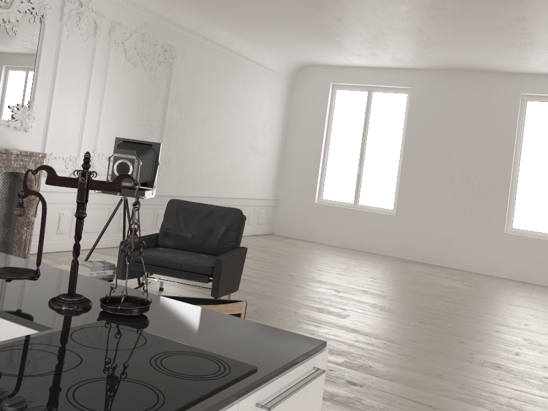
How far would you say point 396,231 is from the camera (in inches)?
476

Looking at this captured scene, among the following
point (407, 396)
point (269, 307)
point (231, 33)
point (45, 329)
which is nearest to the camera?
point (45, 329)

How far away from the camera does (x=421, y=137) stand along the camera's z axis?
38.9 feet

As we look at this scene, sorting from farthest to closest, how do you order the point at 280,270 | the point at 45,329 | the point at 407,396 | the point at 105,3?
1. the point at 280,270
2. the point at 105,3
3. the point at 407,396
4. the point at 45,329

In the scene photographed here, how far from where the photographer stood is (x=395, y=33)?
30.4ft

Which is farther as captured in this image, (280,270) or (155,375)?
(280,270)

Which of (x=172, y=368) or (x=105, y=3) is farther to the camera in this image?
(x=105, y=3)

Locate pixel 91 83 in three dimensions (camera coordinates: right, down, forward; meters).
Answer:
(-2.37, -1.59, 7.49)

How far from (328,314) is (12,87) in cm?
427

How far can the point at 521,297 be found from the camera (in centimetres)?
916

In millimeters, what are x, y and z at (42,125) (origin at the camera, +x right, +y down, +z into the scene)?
(-2778, -951, 6923)

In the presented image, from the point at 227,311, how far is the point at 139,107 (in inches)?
248

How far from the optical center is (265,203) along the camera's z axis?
12.7m

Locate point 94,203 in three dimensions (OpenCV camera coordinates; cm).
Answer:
(-243, -2, 793)

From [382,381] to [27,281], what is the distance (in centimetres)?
299

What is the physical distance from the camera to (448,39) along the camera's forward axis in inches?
362

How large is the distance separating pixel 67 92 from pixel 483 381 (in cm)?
556

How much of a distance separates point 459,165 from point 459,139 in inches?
19.5

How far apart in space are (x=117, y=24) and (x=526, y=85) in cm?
759

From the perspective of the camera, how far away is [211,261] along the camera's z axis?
17.7ft

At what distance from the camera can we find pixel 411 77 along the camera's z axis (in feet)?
39.2

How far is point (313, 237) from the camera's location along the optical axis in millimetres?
12852

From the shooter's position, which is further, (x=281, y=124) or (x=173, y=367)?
(x=281, y=124)
